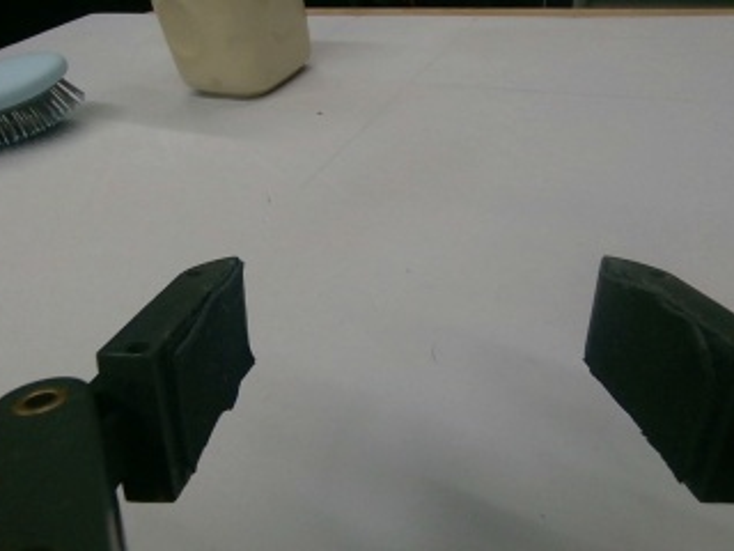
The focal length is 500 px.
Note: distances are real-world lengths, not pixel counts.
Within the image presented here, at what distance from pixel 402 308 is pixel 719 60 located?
0.275 meters

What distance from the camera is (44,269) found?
8.98 inches

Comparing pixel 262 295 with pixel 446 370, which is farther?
pixel 262 295

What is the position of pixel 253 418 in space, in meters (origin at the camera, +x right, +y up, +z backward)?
(-0.035, -0.044, -0.153)

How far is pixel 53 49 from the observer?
52.9 centimetres

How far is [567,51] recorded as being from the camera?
339mm

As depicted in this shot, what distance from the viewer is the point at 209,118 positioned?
335 mm

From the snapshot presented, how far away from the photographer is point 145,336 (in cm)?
7.1

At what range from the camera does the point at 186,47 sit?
0.335m

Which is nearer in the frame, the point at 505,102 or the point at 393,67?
the point at 505,102

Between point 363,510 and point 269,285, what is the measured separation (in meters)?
0.097

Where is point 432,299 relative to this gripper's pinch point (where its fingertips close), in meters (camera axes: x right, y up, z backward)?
(0.013, -0.002, -0.070)

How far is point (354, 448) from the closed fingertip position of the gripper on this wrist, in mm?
54

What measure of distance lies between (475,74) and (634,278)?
0.282 metres

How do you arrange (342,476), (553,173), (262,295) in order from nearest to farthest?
1. (342,476)
2. (262,295)
3. (553,173)

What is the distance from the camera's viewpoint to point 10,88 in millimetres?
336

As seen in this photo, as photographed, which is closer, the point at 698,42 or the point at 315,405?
the point at 315,405

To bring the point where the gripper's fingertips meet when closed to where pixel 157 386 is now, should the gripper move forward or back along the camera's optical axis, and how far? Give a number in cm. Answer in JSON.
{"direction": "back", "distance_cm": 4.5}

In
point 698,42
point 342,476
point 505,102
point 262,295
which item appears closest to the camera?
point 342,476

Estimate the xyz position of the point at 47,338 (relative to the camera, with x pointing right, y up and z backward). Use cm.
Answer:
(-12.3, -2.4, -19.3)

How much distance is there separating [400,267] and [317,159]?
0.339 feet

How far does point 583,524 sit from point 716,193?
15.9cm

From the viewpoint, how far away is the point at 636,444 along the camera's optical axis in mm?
132

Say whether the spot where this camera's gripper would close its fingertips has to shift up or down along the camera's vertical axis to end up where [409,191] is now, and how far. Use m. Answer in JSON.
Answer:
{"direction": "up", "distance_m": 0.046}

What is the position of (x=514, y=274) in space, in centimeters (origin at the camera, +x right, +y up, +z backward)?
(5.6, 0.0, -18.6)

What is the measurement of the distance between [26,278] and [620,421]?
24.2cm

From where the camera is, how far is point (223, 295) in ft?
0.290
